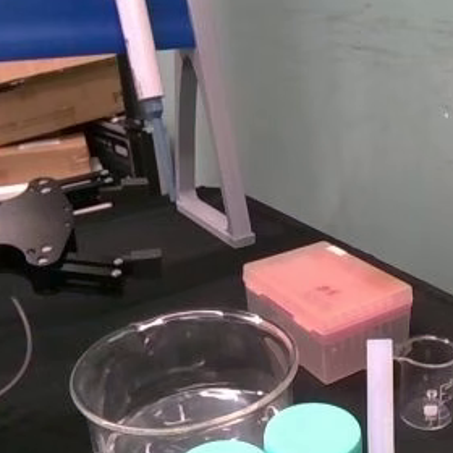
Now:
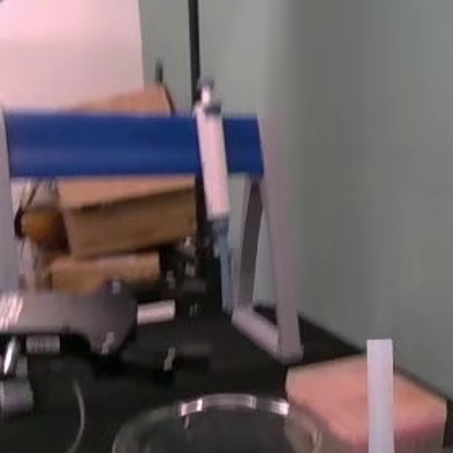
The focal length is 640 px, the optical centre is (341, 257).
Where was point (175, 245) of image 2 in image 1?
[101, 122]
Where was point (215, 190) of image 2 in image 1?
[144, 69]
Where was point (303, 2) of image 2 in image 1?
out of view
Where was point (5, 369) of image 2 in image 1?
out of view
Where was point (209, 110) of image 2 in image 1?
out of view
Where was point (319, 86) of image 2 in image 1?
out of view
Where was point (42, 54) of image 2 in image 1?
out of view
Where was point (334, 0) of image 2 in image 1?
out of view
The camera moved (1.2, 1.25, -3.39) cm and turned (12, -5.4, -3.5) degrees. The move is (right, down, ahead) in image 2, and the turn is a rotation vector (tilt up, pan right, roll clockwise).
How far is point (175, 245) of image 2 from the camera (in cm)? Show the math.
In image 1: (101, 122)
Lens distortion: small
With the camera's turn undone = (101, 122) rotated by (-12, 5.4, 3.5) degrees = (177, 248)
Disparity in y = 248 - 245 = 3 px, too small to triangulate
Depth by eye ≈ 194.8 cm
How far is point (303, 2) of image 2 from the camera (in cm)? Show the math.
In image 1: out of view, so can't triangulate
Depth by eye ≈ 137.5 cm
